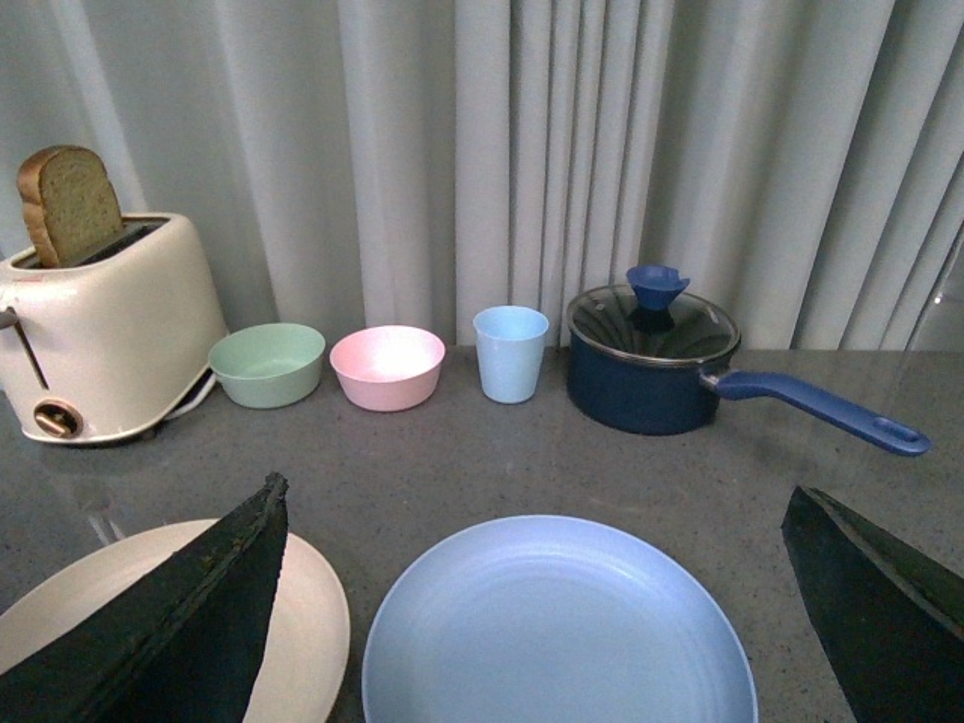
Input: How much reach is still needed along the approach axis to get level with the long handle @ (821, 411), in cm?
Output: 30.5 centimeters
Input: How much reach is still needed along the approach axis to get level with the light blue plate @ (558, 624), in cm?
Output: 17.7 centimeters
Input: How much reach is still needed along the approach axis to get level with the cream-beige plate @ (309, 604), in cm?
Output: 17.9 centimeters
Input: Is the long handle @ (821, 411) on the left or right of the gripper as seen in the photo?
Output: right
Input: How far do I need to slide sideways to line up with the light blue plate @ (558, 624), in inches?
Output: right by 1.6 inches
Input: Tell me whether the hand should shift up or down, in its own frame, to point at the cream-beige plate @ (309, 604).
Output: down
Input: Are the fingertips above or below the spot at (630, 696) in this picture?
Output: above
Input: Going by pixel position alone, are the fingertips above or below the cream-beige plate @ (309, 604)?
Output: above
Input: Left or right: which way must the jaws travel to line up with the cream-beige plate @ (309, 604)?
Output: left
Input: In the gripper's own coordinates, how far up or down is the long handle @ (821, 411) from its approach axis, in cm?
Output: down by 18.8 centimeters
